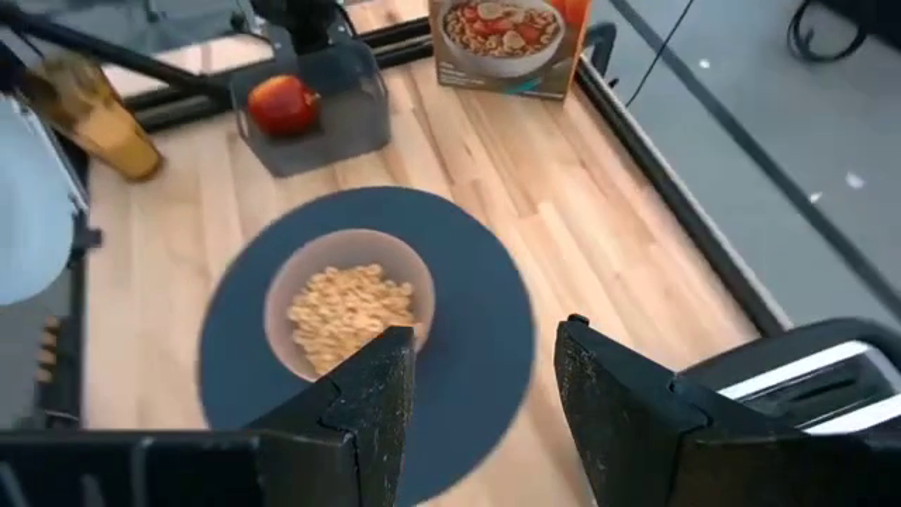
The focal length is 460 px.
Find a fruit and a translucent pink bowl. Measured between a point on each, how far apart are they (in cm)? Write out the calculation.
Fruit: pixel (283, 100), depth ≈ 60.5 cm
Translucent pink bowl: pixel (345, 248), depth ≈ 51.0 cm
Difference in the image plane ≈ 22.5 cm
Depth difference = 60.5 − 51.0 = 9.5 cm
Total distance = √(difference in the image plane² + depth difference²) = √(22.5² + 9.5²) = 24.4 cm
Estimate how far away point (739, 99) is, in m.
1.86
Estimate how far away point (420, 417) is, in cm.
46.9
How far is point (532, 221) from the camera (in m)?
0.58
